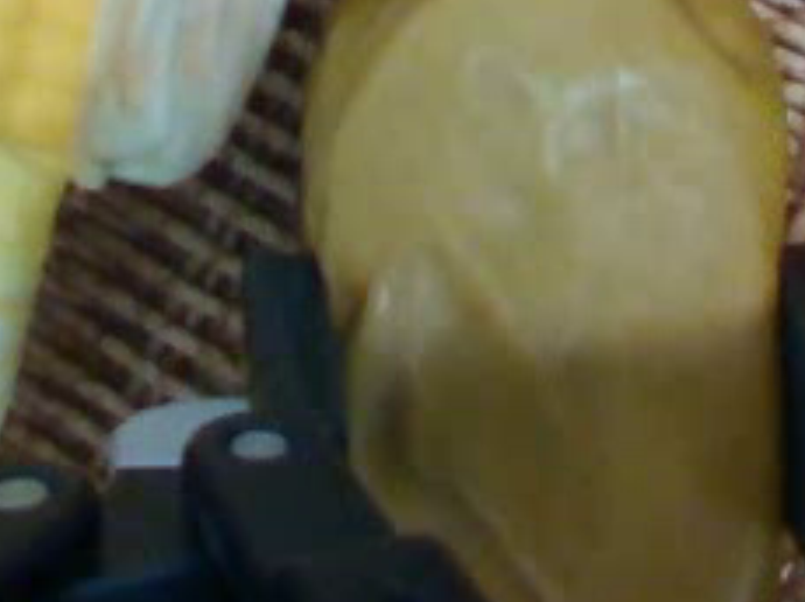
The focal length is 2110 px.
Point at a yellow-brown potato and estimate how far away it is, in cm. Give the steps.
Pixel: (544, 138)
Edge pixels: (330, 290), (775, 290)
Size in pixels = 775 - 330 = 445 px
Real size ~ 3.9 cm
Distance from the camera = focal length * real size / size in pixels = 2110 * 3.9 / 445 = 18.5 cm
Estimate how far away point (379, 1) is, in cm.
19.8
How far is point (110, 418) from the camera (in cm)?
25.2
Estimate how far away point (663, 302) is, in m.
0.181
